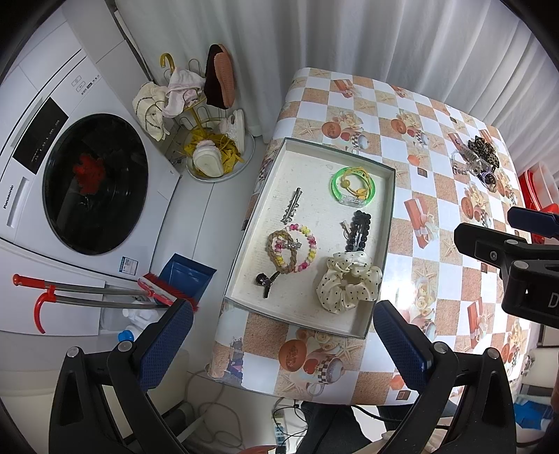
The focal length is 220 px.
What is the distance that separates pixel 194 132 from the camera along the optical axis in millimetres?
1048

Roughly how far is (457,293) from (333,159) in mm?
356

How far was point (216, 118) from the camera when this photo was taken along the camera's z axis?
0.989 meters

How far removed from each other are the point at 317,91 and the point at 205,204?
30.11 inches

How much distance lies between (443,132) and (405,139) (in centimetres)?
16.4

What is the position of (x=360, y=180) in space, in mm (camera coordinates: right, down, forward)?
(145, -106, 369)

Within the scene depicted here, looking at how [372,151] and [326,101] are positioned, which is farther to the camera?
[326,101]

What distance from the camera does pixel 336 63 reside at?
0.550m

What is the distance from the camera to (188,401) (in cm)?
77.3

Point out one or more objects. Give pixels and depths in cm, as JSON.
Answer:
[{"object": "checkered oilcloth table", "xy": [437, 279], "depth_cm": 31.2}]

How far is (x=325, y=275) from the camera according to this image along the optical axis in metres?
0.302

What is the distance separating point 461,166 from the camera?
0.375 meters

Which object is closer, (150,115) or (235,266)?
(235,266)

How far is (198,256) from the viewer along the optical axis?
0.953m

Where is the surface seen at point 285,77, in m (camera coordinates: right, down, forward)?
(0.017, -0.673, 0.720)

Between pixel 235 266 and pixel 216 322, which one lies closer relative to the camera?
pixel 235 266

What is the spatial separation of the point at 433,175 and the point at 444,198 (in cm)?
5.6

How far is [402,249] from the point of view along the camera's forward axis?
334mm
